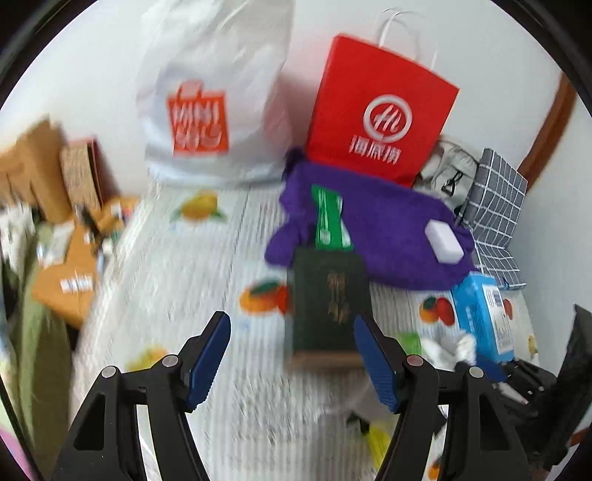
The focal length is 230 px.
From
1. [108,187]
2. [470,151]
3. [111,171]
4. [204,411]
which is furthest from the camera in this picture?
[108,187]

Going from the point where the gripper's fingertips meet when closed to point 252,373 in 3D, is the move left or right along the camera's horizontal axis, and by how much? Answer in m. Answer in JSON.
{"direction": "left", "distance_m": 0.040}

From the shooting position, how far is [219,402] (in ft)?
0.600

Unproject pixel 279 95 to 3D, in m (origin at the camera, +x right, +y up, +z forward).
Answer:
(-0.017, 0.224, 0.258)

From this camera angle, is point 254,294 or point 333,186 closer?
point 254,294

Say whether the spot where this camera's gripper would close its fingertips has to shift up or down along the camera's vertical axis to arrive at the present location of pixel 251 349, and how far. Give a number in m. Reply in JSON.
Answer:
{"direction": "down", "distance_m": 0.062}

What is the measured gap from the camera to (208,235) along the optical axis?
0.956 ft

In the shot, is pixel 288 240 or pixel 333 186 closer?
pixel 288 240

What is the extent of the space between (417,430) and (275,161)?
358 millimetres

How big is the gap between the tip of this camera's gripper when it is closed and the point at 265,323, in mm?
122

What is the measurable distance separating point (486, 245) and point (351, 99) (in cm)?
46.3

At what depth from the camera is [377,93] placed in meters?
0.262

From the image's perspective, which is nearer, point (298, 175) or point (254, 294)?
point (254, 294)

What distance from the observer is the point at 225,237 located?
29.4 centimetres

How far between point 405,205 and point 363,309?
29.7 centimetres

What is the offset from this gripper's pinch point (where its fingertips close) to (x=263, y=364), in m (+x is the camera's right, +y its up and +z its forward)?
(-0.030, -0.076, 0.085)

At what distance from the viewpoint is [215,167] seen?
297mm

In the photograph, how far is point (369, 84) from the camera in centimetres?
25.2

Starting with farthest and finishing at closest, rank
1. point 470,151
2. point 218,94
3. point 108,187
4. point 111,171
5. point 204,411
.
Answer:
point 108,187 → point 111,171 → point 470,151 → point 218,94 → point 204,411

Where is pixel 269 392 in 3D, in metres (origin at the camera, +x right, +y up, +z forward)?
(-0.023, -0.136, 0.199)

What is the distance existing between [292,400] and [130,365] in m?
0.177

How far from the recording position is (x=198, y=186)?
335 millimetres

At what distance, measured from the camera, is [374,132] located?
1.045 ft

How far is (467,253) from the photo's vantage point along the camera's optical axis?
0.333m

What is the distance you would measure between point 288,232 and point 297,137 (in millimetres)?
282

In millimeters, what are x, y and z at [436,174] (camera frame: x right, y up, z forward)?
(305, 175, 387)

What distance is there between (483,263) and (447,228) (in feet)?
0.380
